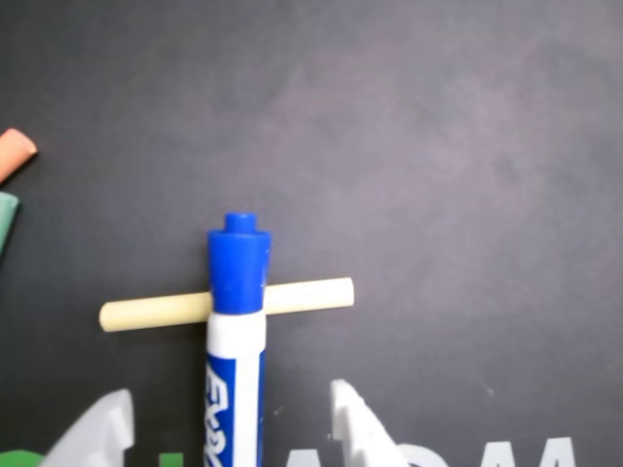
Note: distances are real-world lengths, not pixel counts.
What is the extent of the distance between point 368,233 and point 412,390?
0.059m

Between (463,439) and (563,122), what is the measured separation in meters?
0.121

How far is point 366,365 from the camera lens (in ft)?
0.396

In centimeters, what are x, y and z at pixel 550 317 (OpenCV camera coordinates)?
(8.8, 2.9, 12.4)

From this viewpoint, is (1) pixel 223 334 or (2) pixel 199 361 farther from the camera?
(2) pixel 199 361

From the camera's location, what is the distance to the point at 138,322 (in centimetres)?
10.9

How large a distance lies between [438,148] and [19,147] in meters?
0.140

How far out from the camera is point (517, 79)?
0.397ft

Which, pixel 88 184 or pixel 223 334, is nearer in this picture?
pixel 223 334

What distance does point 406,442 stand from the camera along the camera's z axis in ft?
0.400

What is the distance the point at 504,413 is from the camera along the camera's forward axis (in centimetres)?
12.3

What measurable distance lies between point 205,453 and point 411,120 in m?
0.126

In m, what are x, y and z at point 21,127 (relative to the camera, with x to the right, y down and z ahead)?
(-0.097, -0.037, 0.113)

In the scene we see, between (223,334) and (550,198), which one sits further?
(550,198)

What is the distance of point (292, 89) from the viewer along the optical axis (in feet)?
0.385

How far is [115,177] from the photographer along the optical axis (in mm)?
115

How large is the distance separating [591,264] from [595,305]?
0.016 meters

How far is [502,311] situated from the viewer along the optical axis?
123 mm

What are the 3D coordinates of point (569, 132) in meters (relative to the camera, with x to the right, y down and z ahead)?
(0.095, -0.039, 0.123)

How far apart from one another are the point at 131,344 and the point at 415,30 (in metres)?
0.147

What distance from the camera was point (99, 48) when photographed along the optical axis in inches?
4.47
